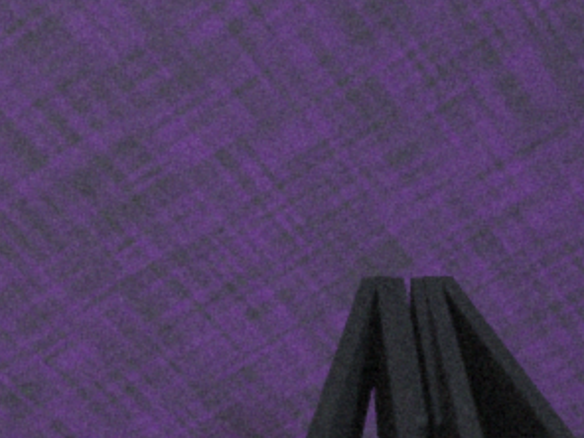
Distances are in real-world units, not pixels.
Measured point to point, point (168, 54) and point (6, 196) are 32 mm apart.
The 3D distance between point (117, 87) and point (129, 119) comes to 5 mm.
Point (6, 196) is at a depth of 149 mm.
